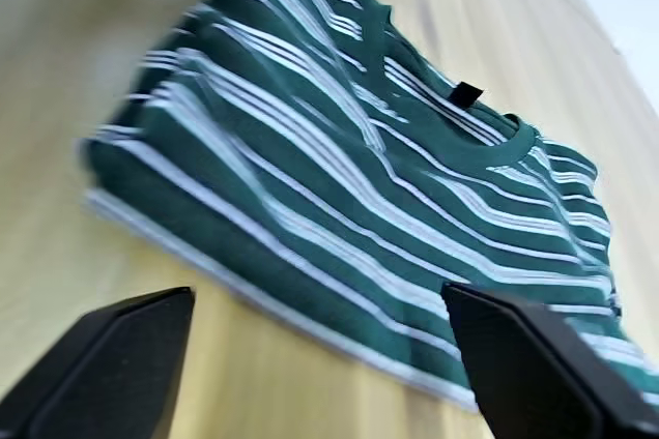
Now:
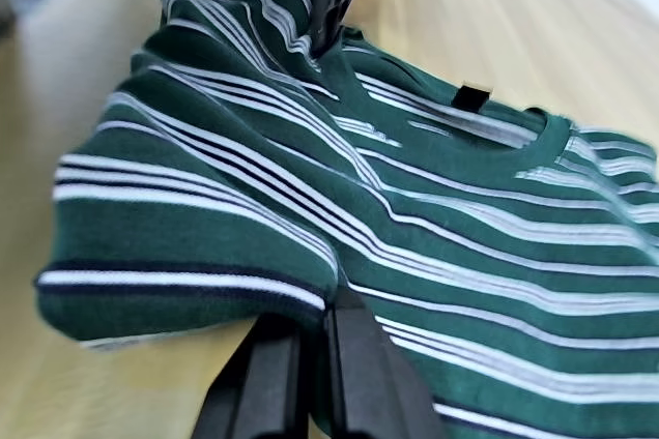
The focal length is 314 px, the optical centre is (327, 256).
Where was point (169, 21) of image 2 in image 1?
out of view
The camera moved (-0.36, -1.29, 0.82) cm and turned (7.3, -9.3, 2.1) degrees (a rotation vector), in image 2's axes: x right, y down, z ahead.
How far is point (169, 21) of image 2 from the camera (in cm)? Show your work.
Same point in image 1: out of view, so can't triangulate
Depth by eye ≈ 13.3 cm
